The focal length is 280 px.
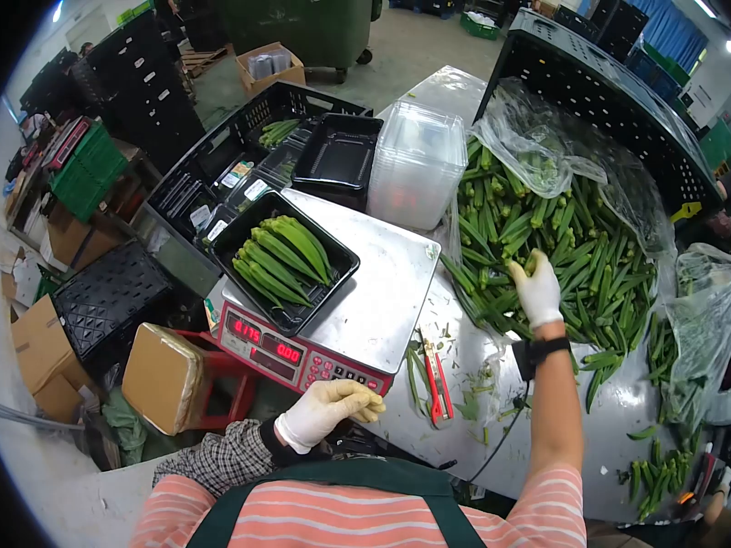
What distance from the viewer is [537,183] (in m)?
0.40

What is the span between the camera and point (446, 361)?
47.4 centimetres

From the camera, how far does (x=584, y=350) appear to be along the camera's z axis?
1.547ft

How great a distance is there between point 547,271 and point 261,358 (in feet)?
1.56

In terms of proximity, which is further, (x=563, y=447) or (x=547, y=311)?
(x=547, y=311)

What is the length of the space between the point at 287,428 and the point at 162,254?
1.68 meters

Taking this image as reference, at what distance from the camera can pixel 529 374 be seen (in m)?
0.36

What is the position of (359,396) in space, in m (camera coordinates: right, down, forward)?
(-0.008, 0.138, 0.295)

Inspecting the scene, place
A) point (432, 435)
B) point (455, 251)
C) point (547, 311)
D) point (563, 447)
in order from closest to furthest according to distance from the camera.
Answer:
1. point (563, 447)
2. point (547, 311)
3. point (432, 435)
4. point (455, 251)

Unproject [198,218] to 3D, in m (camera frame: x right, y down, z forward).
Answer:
(-0.462, -0.150, 0.660)

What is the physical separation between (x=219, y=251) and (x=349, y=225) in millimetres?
219

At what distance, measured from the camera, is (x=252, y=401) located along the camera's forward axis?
1089 millimetres

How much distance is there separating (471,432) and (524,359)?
0.17 m

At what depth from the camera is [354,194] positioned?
49.1cm

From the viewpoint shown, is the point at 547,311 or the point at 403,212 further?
the point at 403,212

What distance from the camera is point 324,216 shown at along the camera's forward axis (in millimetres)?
449

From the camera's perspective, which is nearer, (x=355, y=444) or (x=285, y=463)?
(x=285, y=463)

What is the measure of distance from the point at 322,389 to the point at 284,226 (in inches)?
8.89

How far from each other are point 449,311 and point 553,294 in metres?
0.21

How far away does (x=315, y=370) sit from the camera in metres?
0.41

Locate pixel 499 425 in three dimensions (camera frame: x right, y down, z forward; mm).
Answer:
(245, 285, 425)

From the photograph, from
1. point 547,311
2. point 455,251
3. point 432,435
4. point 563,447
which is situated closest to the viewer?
point 563,447

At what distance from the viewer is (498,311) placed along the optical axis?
1.541ft
